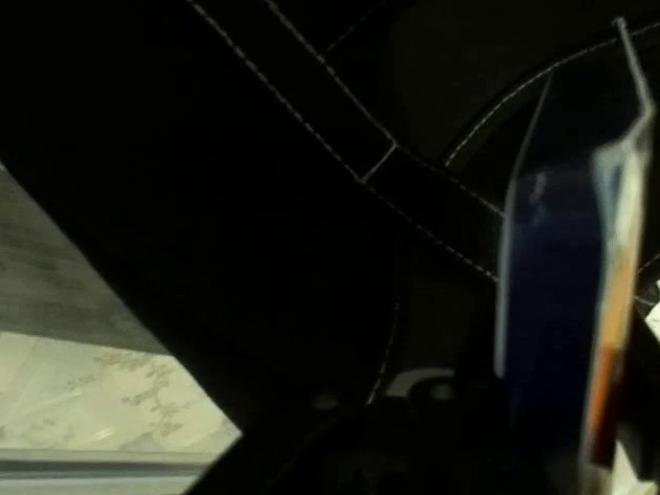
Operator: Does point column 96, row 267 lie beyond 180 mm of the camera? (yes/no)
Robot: Yes.
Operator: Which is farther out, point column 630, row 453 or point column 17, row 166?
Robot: point column 17, row 166
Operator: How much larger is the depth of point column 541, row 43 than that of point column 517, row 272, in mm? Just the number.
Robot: 221
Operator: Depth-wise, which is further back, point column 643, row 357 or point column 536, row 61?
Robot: point column 536, row 61
